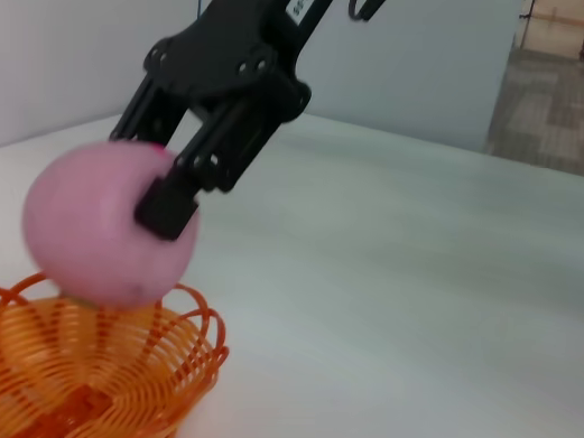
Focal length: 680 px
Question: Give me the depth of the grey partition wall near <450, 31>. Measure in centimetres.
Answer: 76.4

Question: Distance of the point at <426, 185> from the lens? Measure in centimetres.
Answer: 64.0

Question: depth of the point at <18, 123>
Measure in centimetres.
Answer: 58.9

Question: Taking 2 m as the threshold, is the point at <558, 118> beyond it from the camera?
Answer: yes

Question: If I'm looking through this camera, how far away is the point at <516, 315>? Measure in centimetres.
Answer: 42.3

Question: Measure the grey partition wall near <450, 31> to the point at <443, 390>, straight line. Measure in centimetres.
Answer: 52.6

